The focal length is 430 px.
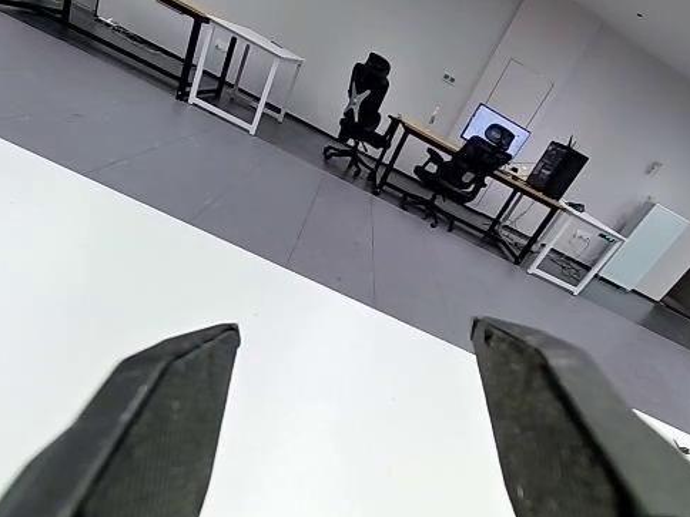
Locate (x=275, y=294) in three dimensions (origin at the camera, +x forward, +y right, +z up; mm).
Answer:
(360, -57, -30)

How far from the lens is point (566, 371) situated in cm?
6.3

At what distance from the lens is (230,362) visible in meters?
0.094

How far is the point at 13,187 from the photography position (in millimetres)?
340

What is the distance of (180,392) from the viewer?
0.238 ft

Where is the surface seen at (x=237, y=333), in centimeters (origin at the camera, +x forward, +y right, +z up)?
(9.7, -2.4, -1.7)

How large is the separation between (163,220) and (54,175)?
0.089 m

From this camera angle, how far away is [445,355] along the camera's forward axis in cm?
38.0

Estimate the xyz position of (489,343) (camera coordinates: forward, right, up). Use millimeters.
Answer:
(87, 30, -18)

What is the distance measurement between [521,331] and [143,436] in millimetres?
65

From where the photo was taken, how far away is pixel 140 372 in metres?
0.069

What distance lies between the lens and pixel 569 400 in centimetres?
5.9

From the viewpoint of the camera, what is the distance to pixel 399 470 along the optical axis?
25.5 cm

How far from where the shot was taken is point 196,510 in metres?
0.080

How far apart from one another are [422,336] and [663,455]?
343 millimetres
